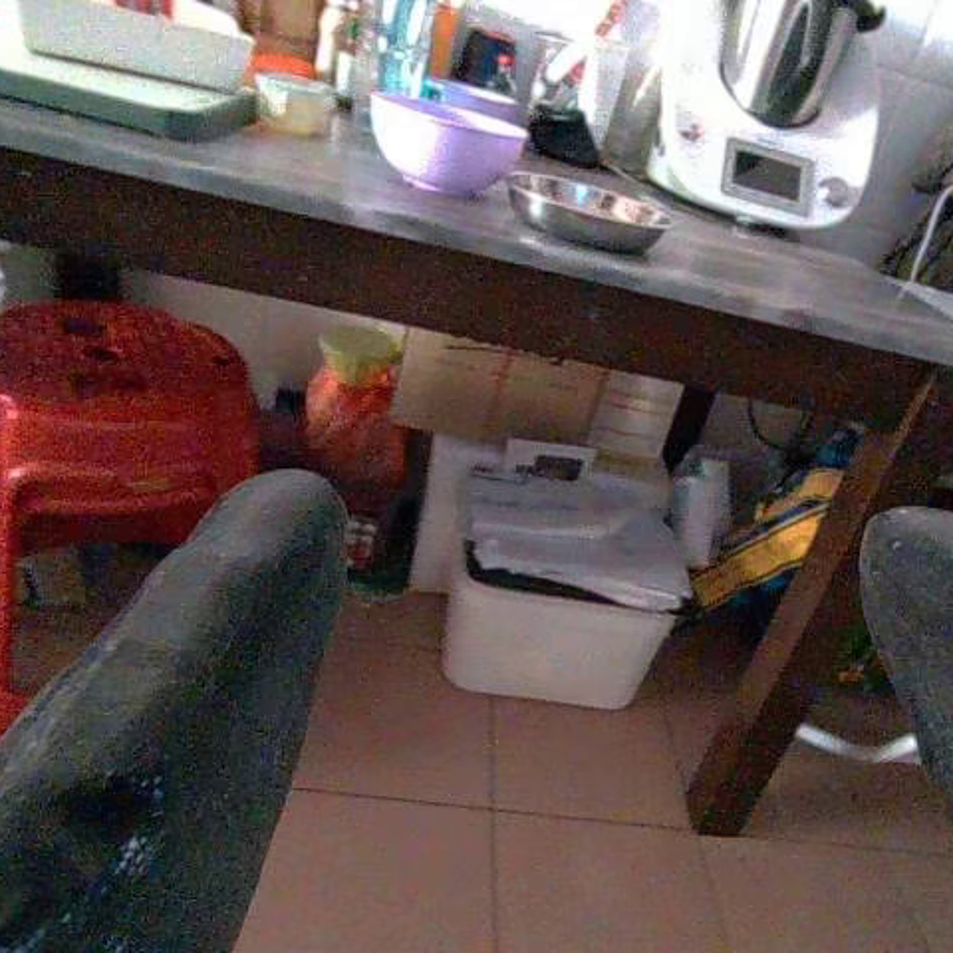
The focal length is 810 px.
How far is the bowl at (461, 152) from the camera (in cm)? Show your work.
Actual span ~ 12.1 cm
Endpoints: (373, 132), (513, 165)
Span in pixels = sqrt((513 - 373)**2 + (165 - 132)**2) = 144 px
Distance = focal length * actual span / span in pixels = 810 * 12.1 / 144 = 68.1 cm
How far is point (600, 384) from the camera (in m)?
1.22
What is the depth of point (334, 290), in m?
0.66
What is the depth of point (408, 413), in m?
1.19
